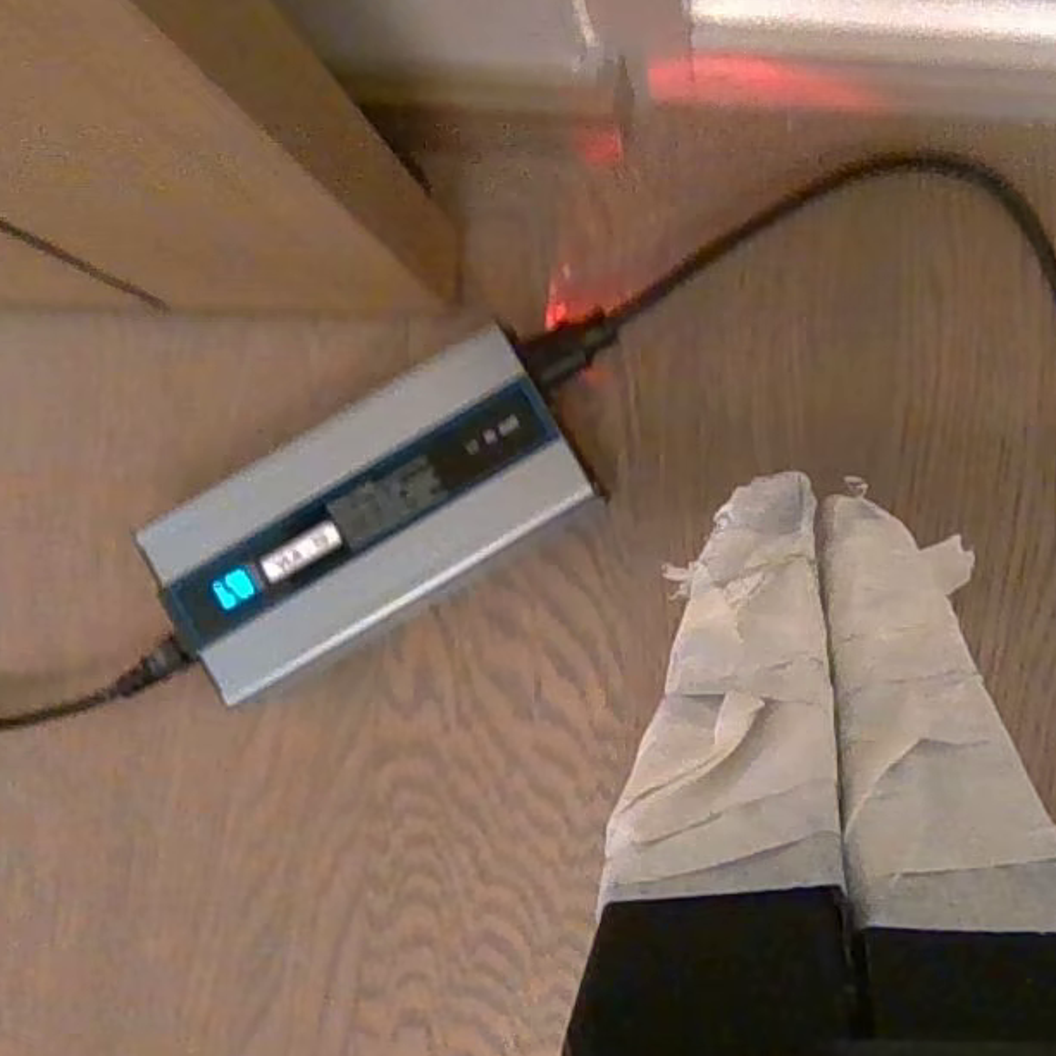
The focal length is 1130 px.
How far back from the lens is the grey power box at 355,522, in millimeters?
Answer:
roughly 587 mm
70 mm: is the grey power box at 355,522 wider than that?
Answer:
yes
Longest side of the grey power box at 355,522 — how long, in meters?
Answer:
roughly 0.225 m
